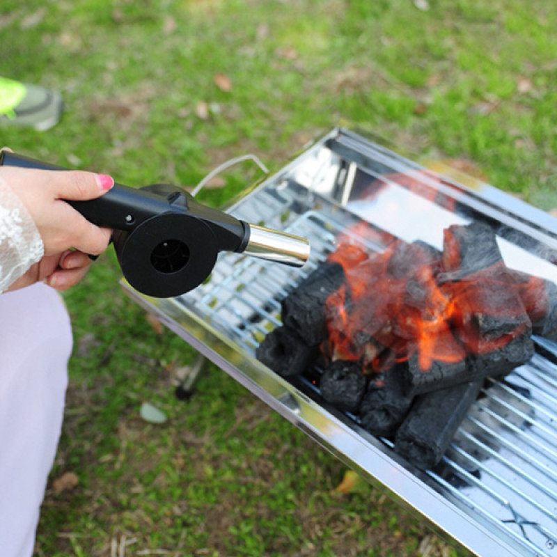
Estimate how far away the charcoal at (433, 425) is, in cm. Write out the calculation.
Edge pixels: (476, 381), (421, 469)
Physical size ≈ 9.0 cm
Size in the image = √((476 − 421)² + (469 − 381)²) = 104 px
Focal length ≈ 850 px
Distance from the camera = focal length × physical size / size in the image = 850 × 9.0 / 104 = 73.6 cm
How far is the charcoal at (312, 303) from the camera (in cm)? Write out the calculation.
Edge pixels: (334, 263), (308, 345)
Physical size ≈ 7.8 cm
Size in the image = √((334 − 308)² + (345 − 263)²) = 86 px
Distance from the camera = focal length × physical size / size in the image = 850 × 7.8 / 86 = 77.1 cm
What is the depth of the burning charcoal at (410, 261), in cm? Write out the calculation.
Edge pixels: (388, 262), (441, 257)
Physical size ≈ 4.9 cm
Size in the image = √((441 − 388)² + (262 − 257)²) = 53 px
Distance from the camera = focal length × physical size / size in the image = 850 × 4.9 / 53 = 78.6 cm
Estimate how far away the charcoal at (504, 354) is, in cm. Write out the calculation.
Edge pixels: (472, 372), (534, 345)
Physical size ≈ 5.8 cm
Size in the image = √((534 − 472)² + (372 − 345)²) = 68 px
Distance from the camera = focal length × physical size / size in the image = 850 × 5.8 / 68 = 72.5 cm
